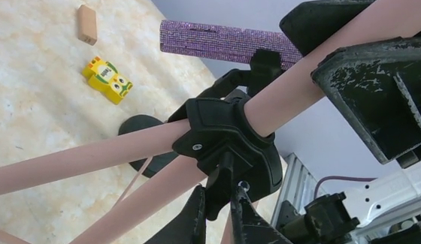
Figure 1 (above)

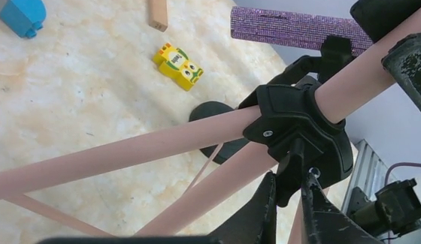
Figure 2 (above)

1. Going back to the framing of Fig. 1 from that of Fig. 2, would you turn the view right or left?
Right.
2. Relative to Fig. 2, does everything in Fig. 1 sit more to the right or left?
Left.
